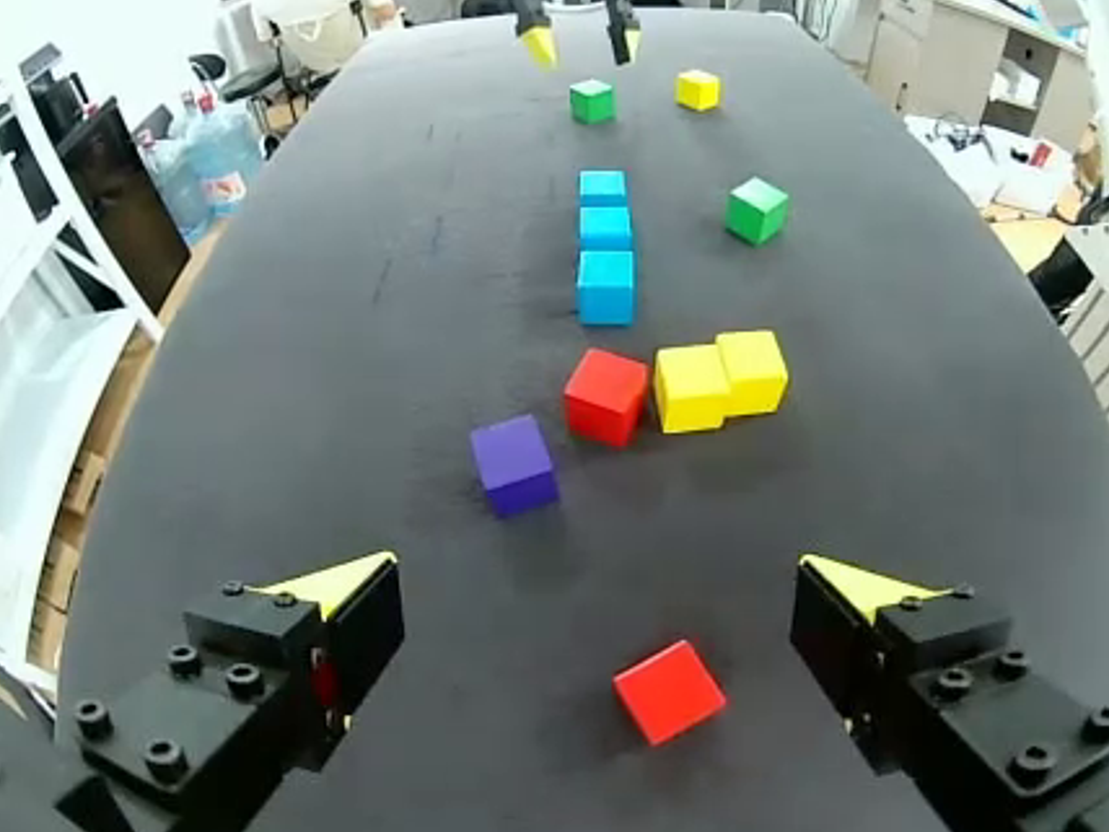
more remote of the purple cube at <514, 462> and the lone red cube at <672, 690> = The purple cube
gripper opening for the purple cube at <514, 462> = 3.0 cm
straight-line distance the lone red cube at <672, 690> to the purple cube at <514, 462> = 11.3 cm
